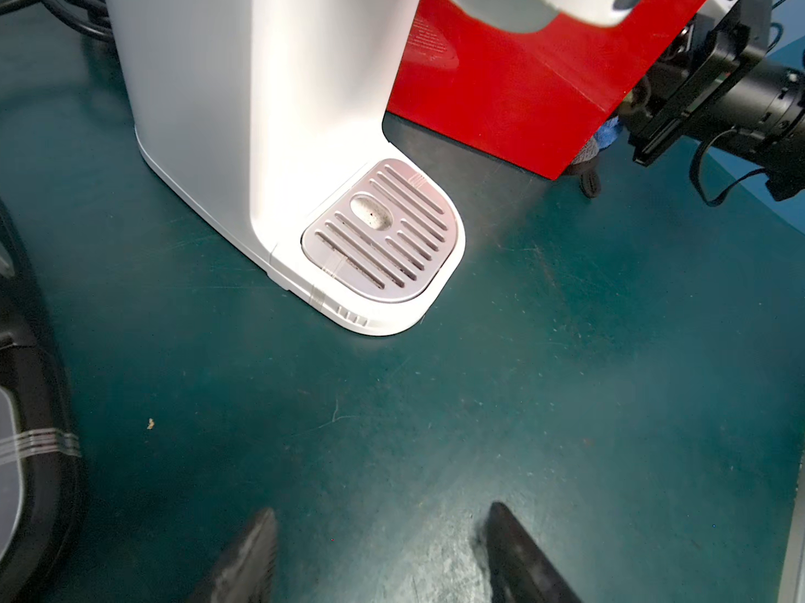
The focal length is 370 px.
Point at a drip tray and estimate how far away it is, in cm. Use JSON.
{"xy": [381, 241], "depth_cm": 20.3}
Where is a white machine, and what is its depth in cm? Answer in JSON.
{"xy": [260, 36], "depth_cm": 11.5}
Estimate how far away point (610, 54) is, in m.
0.23
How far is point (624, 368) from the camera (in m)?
0.24
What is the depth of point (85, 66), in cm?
21.4
